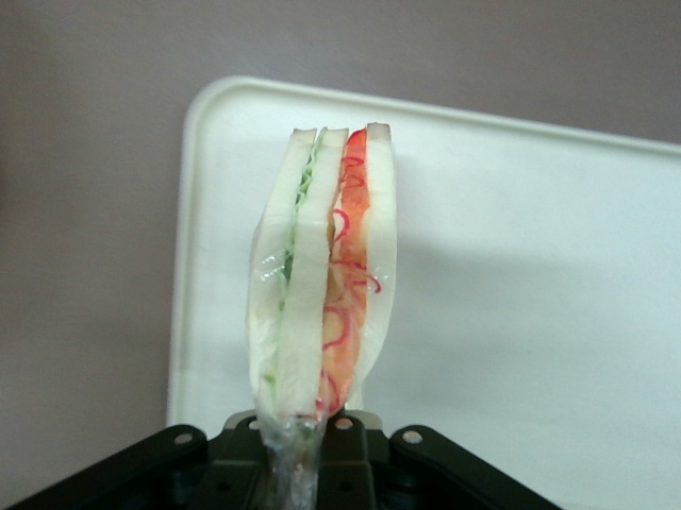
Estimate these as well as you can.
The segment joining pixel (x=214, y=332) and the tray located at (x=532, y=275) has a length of 208 millimeters.
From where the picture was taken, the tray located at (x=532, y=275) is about 258 millimeters away.
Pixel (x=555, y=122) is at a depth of 238 millimeters.
